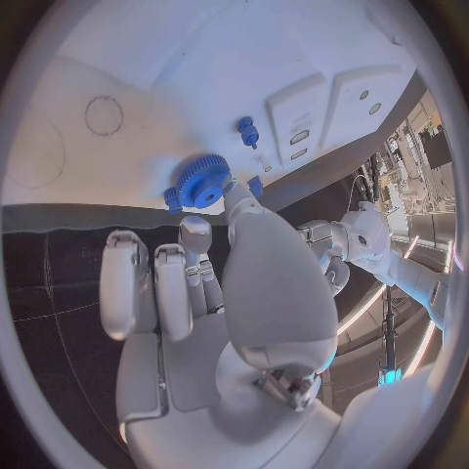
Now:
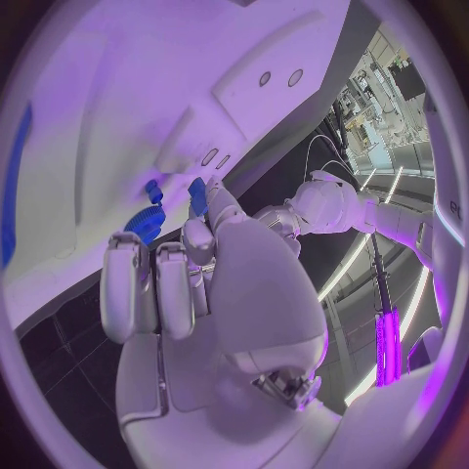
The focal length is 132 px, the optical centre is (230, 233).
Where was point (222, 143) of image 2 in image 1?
[313, 130]
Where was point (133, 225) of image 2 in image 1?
[201, 159]
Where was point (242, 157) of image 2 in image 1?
[305, 164]
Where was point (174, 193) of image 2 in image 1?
[247, 159]
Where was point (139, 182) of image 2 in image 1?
[245, 105]
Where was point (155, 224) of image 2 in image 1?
[221, 178]
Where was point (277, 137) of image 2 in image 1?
[332, 162]
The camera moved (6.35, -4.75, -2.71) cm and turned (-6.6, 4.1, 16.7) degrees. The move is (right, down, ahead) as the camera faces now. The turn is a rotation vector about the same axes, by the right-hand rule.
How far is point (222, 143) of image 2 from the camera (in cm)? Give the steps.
Same point in image 1: (313, 130)
Lens distortion: too large to triangulate
Estimated depth: about 13.6 cm
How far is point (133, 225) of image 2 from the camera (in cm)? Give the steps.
Same point in image 1: (201, 159)
Lens distortion: too large to triangulate
Estimated depth: about 12.9 cm
